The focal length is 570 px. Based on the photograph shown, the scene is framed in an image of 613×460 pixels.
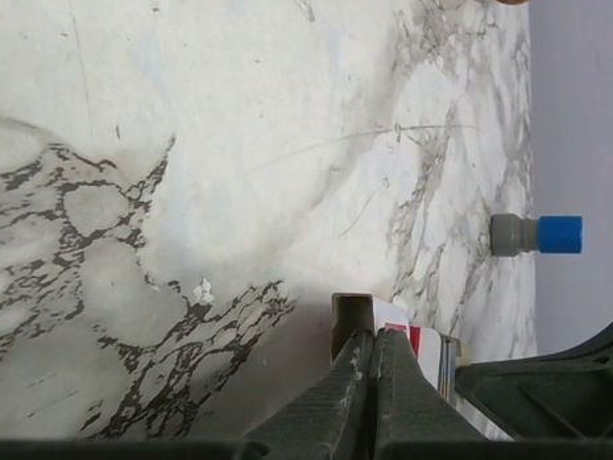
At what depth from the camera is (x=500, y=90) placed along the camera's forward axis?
44.2cm

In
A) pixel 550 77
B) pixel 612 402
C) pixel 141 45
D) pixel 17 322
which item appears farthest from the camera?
pixel 550 77

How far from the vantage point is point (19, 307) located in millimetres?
89

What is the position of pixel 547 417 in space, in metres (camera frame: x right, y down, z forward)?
(0.126, 0.098, 0.278)

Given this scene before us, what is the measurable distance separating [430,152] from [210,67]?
164mm

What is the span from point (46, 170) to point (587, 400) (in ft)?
0.912

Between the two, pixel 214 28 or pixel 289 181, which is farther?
pixel 289 181

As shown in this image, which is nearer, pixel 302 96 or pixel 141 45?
pixel 141 45

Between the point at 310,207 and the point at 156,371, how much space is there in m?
0.070

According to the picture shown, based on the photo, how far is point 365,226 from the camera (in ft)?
0.658

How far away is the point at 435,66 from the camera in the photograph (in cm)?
27.9

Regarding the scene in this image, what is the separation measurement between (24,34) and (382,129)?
0.143 metres

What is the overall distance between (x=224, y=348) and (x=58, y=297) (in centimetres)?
4.3

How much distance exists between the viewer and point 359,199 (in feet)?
0.644

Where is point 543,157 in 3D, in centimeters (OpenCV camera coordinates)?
(28.9, -9.0, 66.6)

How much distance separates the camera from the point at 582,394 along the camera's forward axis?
0.908 feet

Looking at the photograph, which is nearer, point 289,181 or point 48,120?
point 48,120

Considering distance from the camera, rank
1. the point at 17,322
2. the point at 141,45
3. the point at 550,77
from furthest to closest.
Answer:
1. the point at 550,77
2. the point at 141,45
3. the point at 17,322

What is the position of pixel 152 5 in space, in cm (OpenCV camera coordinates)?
(-2.8, -4.1, 11.4)

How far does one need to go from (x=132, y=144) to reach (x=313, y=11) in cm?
8.3

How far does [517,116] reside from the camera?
520 mm

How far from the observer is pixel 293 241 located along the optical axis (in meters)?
0.157

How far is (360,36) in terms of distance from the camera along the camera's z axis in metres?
0.198
